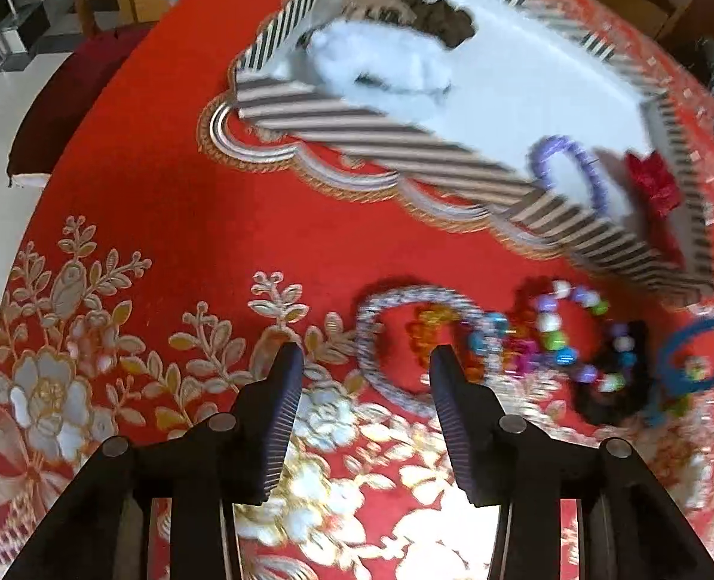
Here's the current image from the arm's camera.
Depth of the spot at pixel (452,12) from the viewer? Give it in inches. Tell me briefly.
The camera is 7.8 in from the spot at pixel (452,12).
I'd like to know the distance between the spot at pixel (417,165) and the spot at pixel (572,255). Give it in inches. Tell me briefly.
About 4.2 in.
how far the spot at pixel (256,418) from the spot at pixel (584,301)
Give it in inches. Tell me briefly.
The distance is about 6.8 in.
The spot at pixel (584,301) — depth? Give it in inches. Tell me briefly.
6.8 in, roughly.
